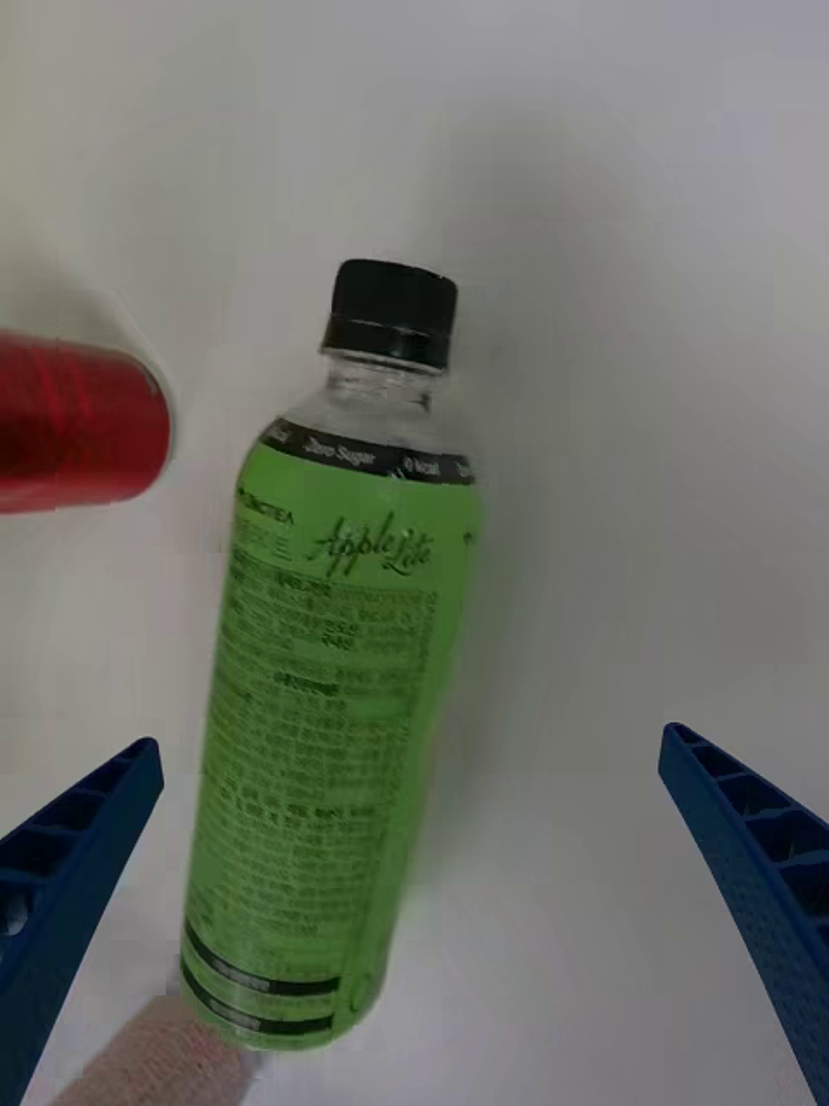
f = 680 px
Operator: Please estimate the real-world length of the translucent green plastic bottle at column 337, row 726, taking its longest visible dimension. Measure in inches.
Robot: 7.9 inches
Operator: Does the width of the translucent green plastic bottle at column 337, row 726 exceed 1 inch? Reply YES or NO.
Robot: YES
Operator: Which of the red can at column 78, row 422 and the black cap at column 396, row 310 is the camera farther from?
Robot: the red can
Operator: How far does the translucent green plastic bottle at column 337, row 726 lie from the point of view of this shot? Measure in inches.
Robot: 6.2 inches
